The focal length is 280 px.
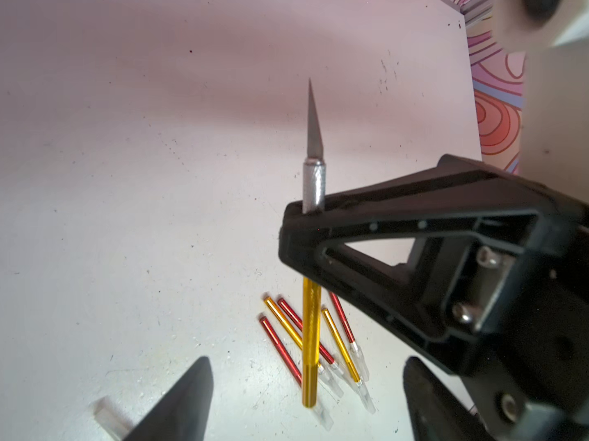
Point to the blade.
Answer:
[312, 122]

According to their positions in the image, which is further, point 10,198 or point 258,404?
point 258,404

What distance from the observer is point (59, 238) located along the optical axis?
189mm

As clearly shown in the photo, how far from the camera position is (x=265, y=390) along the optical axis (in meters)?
0.262

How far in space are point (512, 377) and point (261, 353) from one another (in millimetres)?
215

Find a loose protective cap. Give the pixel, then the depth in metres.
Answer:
[110,414], 0.197 metres

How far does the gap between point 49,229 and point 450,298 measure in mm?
234

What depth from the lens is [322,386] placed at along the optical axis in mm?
298

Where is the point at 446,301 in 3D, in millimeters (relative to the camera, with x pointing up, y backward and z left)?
(-28, -99, -56)

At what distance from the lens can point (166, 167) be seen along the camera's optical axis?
8.92 inches

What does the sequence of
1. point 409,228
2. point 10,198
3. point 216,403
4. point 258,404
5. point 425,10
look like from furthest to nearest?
point 425,10 > point 258,404 > point 216,403 > point 10,198 > point 409,228

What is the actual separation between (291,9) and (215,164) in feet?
0.645

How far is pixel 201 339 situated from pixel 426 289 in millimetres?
193

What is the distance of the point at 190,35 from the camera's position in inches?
9.61

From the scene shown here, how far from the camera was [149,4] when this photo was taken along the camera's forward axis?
22.8 cm

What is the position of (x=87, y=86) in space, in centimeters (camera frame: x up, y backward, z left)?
(9.0, -20.2, 14.7)

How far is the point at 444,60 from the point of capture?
1.628 feet

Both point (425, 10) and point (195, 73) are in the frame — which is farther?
point (425, 10)

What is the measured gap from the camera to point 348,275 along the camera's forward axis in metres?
0.105

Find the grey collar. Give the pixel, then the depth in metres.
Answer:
[313,181], 0.098 metres
